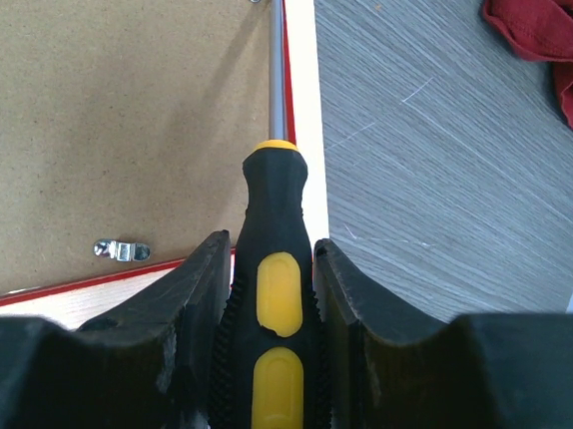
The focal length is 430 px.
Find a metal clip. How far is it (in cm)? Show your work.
Location: (122, 251)
Opposite edges: (93, 248), (150, 254)
Size in pixels = sqrt((150 - 93)^2 + (254 - 248)^2) = 57 px
Physical size ≈ 2.4 cm
Distance from the camera = focal length * physical size / size in pixels = 430 * 2.4 / 57 = 18.1 cm
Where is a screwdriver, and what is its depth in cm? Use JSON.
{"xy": [269, 379], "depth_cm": 9.9}
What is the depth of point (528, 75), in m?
0.30
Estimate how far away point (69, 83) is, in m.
0.17
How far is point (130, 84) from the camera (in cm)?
18.0
